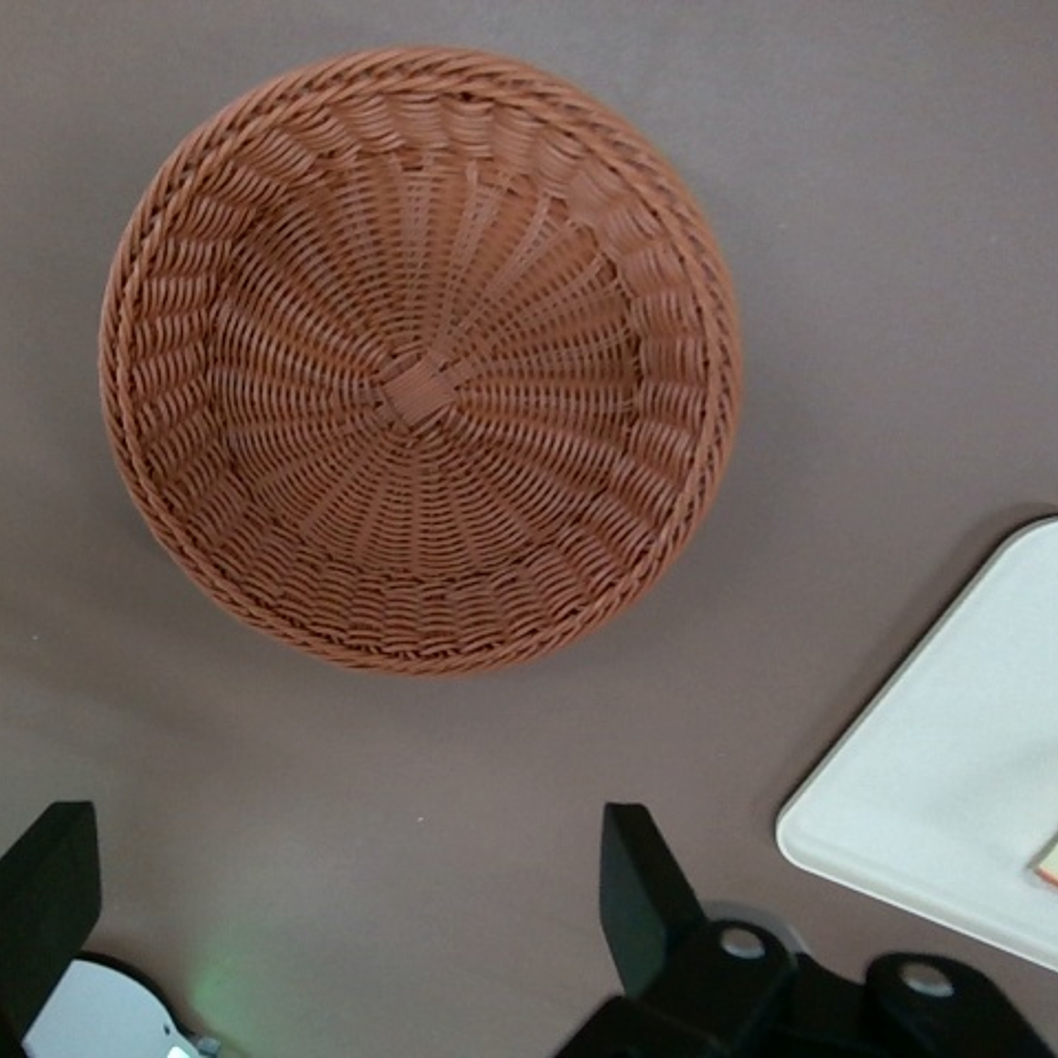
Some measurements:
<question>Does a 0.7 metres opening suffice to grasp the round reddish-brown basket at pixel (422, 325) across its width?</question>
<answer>yep</answer>
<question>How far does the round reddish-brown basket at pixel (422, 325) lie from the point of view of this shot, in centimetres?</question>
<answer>42.0 centimetres</answer>
